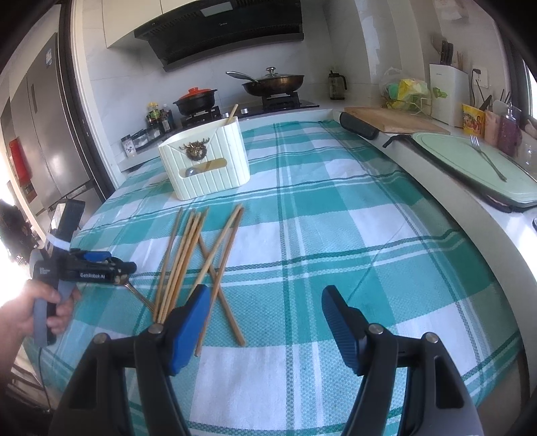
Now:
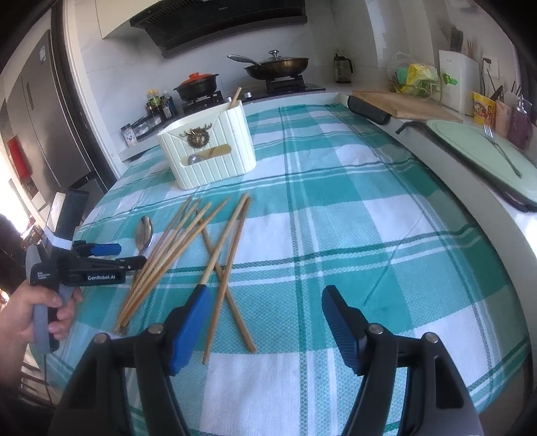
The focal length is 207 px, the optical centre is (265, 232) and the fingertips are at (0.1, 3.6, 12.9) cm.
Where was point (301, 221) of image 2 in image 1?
[289, 229]
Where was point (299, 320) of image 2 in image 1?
[285, 316]
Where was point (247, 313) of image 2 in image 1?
[238, 310]
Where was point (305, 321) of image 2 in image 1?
[291, 317]
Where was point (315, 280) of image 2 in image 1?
[301, 280]
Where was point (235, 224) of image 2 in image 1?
[228, 232]
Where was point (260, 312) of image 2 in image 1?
[250, 309]
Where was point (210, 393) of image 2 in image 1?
[201, 384]
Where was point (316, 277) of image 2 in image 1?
[302, 278]
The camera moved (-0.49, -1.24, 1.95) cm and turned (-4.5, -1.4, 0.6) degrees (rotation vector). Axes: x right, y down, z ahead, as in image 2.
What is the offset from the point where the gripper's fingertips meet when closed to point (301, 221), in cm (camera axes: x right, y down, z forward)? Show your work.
In image 1: (289, 229)
Lens distortion: small
Without the rotation = (289, 229) rotated by (4.5, 1.4, -0.6) degrees = (294, 212)
Parallax in y = 212 - 221 = -9 px, too small to triangulate
Depth ≈ 24.7 cm
Right of the camera = (x - centre x) · depth / focal length = (301 - 265) · 24.7 / 207 = 4.3 cm
Down from the camera = (y - centre y) · depth / focal length = (221 - 232) · 24.7 / 207 = -1.3 cm
Offset = (right, down, depth) - fingertips = (4.3, -1.3, 24.7) - (0.1, 3.6, 12.9) = (4.2, -4.9, 11.8) cm
Would the fingertips close on that exact spot? no
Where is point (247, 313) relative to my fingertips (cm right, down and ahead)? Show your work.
In image 1: (238, 310)
Lens distortion: small
Without the rotation = (238, 310) rotated by (4.5, 1.4, -0.6) degrees = (244, 292)
Parallax in y = 292 - 313 = -21 px
Pixels from centre = 292 - 232 = 60 px
Depth = (focal length · move down - pixels from centre · move ahead) / parallax = (207 · (-1.24) - 60 · 1.95) / (-21) = (-256.68 - 117) / (-21) = -373.68 / (-21) = 17.8 cm
Right of the camera ≈ -1.6 cm
Down from the camera ≈ 7.4 cm
Offset = (right, down, depth) - fingertips = (-1.6, 7.4, 17.8) - (0.1, 3.6, 12.9) = (-1.7, 3.8, 4.9) cm
Would the fingertips close on that exact spot? no
